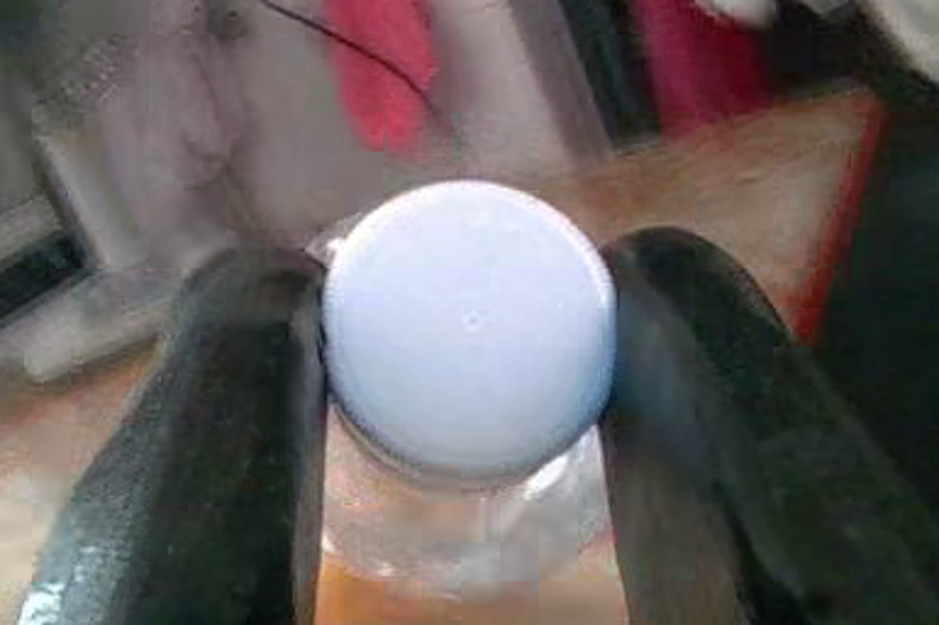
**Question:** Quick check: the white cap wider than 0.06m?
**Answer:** no

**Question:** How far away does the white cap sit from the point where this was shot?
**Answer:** Somewhere near 0.088m.

